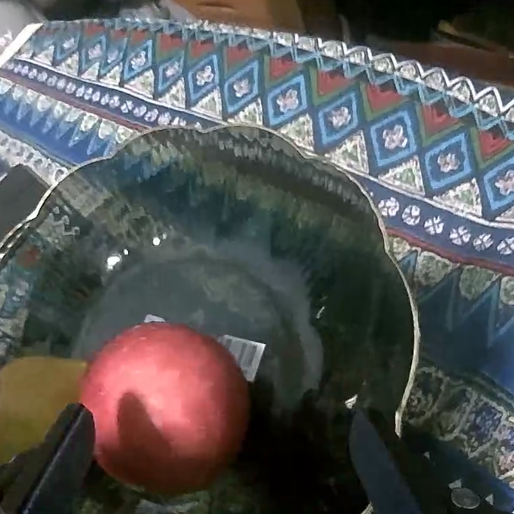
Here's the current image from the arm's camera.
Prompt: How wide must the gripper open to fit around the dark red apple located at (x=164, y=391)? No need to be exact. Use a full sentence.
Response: Width-wise, the dark red apple located at (x=164, y=391) comes in at 65 mm.

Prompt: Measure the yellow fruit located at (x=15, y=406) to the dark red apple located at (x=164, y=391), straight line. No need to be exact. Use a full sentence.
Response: The straight-line distance between the yellow fruit located at (x=15, y=406) and the dark red apple located at (x=164, y=391) is 90 mm.

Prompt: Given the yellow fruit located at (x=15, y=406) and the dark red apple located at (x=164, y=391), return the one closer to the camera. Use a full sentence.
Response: Of the dark red apple located at (x=164, y=391) and the yellow fruit located at (x=15, y=406), the one nearer the lens is the dark red apple.

